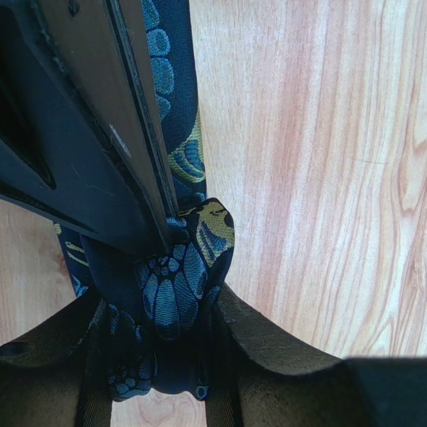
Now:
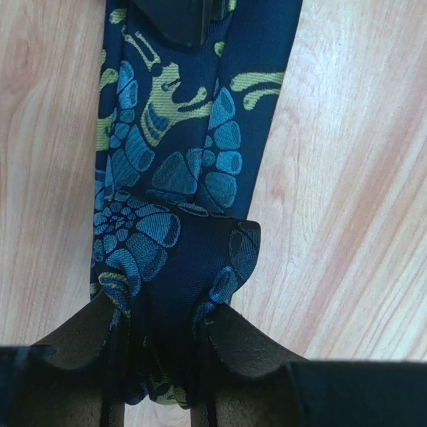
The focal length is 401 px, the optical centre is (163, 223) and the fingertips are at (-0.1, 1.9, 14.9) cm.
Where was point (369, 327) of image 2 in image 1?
[322, 299]
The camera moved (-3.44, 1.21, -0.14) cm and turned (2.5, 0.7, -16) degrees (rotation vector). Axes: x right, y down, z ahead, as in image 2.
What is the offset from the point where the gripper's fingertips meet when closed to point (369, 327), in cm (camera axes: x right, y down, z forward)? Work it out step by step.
Match in image 1: (322, 299)
Lens distortion: small
Without the rotation = (322, 299) rotated by (-2.5, -0.7, 16) degrees = (289, 357)
Shift in x = 289 - 369 = -80 px
Pixels from centre = 289 - 163 = 126 px
Depth = (focal length × move right - pixels from centre × move ahead) / shift = (401 × (-3.44) - 126 × (-0.14)) / (-80) = (-1379.44 - (-17.64)) / (-80) = -1361.8 / (-80) = 17.0 cm
Right of the camera = (x - centre x) × depth / focal length = (369 - 163) × 17.0 / 401 = 8.7 cm
Down from the camera = (y - centre y) × depth / focal length = (327 - 223) × 17.0 / 401 = 4.4 cm
From the fingertips = (right, down, depth) - fingertips = (8.7, 4.4, 17.0) - (-0.1, 1.9, 14.9) = (8.8, 2.5, 2.1) cm
Between the fingers? no
